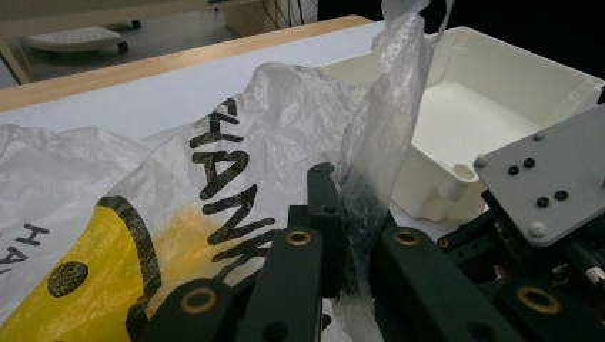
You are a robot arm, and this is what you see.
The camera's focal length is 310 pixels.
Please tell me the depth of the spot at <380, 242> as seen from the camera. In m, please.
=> 0.074 meters
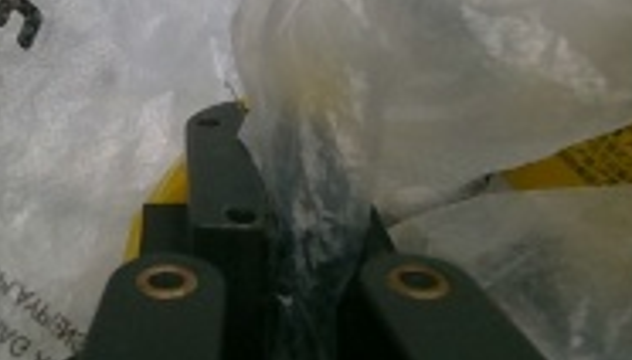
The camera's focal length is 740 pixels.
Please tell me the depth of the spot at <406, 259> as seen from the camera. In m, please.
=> 0.082 meters
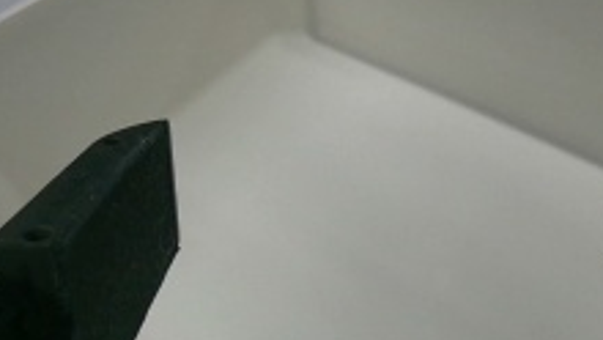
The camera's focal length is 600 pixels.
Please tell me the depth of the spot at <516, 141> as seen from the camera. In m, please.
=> 0.240 meters
